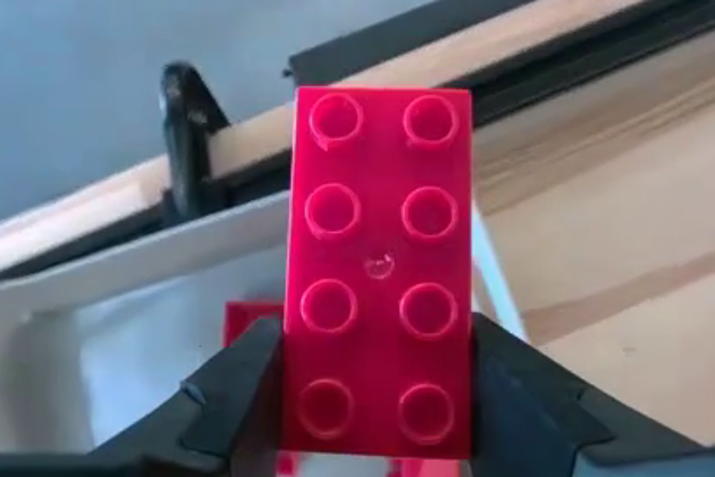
* **approx. length of the red block at x=377, y=258:** 61 millimetres.
* **the red block at x=377, y=258 depth from viewpoint:** 96 millimetres.
* **width (the red block at x=377, y=258):** 30 millimetres.
